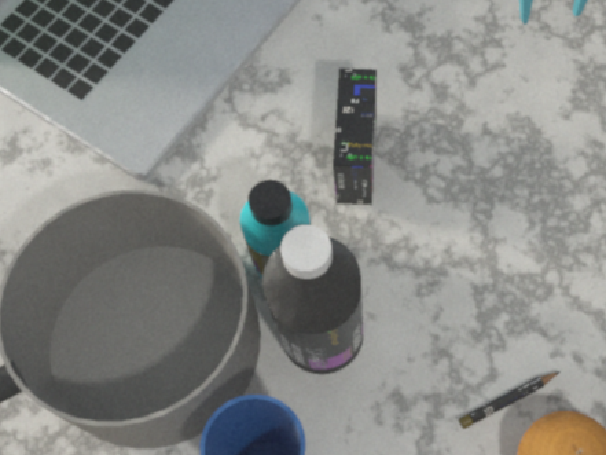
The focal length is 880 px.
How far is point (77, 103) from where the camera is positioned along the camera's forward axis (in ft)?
2.55

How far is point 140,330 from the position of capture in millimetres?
697

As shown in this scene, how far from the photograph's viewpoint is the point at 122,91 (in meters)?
0.78

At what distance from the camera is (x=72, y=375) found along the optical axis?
0.69 m

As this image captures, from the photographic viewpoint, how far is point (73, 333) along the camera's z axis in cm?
70.1

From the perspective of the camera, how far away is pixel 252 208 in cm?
61.7

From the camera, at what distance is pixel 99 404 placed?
2.215ft

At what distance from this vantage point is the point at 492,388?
0.66m

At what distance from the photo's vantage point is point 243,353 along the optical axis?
24.53 inches
